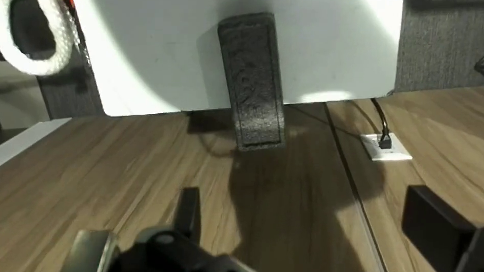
**Question:** With only the camera's flash as light, would the wall outlet receive less flash light than the dark oblong block at (253, 79)?
**Answer:** yes

**Question:** Someone behind the camera has a finger on the wall outlet. Should I tell them to slide it right or left to reach the dark oblong block at (253, 79)?
**Answer:** left

**Question:** If this image were displayed mirrored, would the wall outlet show up on the left or right half?
**Answer:** left

